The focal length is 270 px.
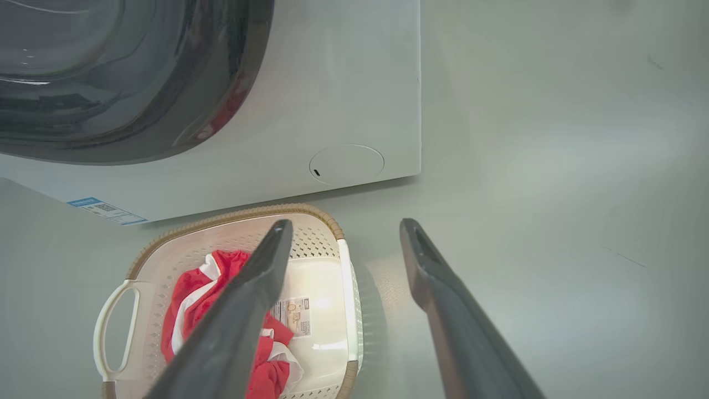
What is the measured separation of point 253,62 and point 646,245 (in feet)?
1.62

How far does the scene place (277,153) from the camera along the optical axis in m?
0.38

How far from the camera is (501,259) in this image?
0.37 m

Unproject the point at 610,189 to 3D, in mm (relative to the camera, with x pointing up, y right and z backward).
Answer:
(46, 356, -373)

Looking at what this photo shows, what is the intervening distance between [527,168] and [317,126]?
32.3 centimetres

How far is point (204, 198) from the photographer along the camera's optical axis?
45.4 centimetres

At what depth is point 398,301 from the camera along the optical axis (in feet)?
1.26

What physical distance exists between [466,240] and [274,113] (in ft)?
1.00

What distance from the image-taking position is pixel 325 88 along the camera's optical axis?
0.29 meters

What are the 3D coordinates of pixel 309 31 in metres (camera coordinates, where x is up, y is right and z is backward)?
(0.169, -0.040, -0.243)

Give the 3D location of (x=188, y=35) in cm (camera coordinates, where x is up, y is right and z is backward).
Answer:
(14.6, -13.0, -20.9)

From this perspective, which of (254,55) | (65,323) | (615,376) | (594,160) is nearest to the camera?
(254,55)

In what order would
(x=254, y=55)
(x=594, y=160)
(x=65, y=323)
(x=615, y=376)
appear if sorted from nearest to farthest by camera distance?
1. (x=254, y=55)
2. (x=615, y=376)
3. (x=594, y=160)
4. (x=65, y=323)

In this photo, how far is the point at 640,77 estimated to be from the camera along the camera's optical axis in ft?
1.43

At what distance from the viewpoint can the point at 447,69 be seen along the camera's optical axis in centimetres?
55.3

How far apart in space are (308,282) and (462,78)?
0.48 m

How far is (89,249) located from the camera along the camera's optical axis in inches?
23.80

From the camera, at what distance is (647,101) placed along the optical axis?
415 millimetres

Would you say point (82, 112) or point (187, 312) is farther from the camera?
point (187, 312)

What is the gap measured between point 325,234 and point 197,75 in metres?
0.21

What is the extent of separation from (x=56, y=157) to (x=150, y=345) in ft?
0.83

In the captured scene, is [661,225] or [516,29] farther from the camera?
[516,29]
